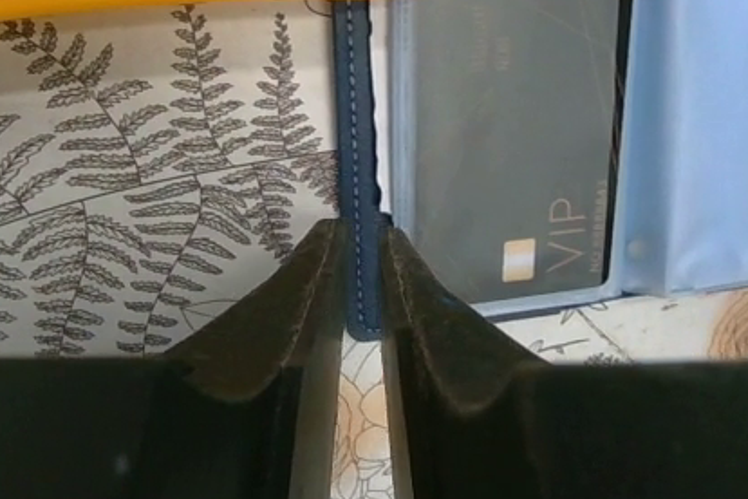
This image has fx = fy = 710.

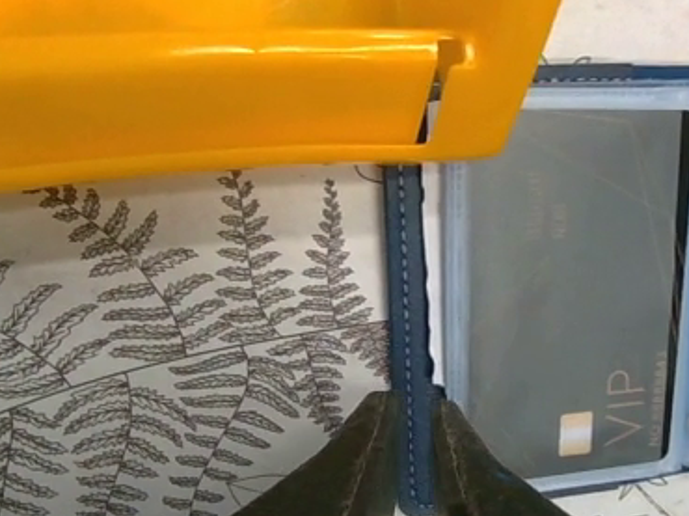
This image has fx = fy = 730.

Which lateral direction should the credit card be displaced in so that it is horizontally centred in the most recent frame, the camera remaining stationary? left
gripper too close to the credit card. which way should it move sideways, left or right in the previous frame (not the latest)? left
